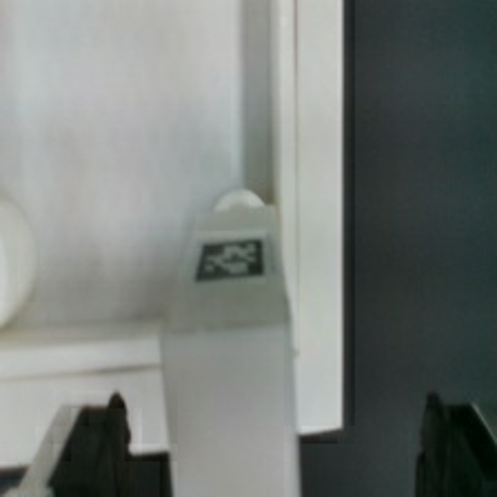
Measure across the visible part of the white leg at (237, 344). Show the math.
Actual size ~ 3.0 cm
Edge pixels: (162, 348), (291, 342)
Size in pixels = sqrt((291 - 162)**2 + (348 - 342)**2) = 129 px
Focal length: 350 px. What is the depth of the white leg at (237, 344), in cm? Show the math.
Depth = focal length * actual size / size in pixels = 350 * 3.0 / 129 = 8.1 cm
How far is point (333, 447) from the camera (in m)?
0.19
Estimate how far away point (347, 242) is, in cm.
19.0
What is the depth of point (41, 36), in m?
0.17
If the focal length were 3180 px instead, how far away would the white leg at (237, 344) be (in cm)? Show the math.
Depth = focal length * actual size / size in pixels = 3180 * 3.0 / 129 = 74.0 cm
